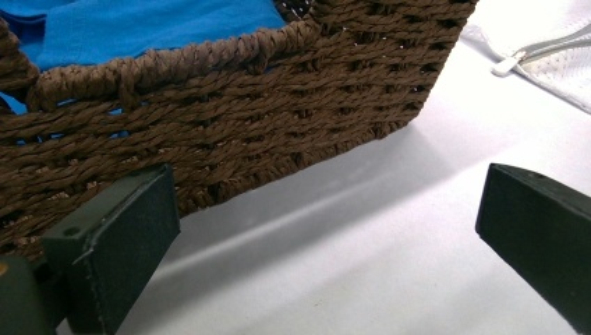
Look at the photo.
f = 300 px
Of pixel x=506, y=87 and pixel x=501, y=298, the more distant from the viewpoint is pixel x=506, y=87.
The camera is separated from pixel x=556, y=109 by 21.3 centimeters.
Pixel x=140, y=120 lies at roughly 9.2 centimeters from the camera.
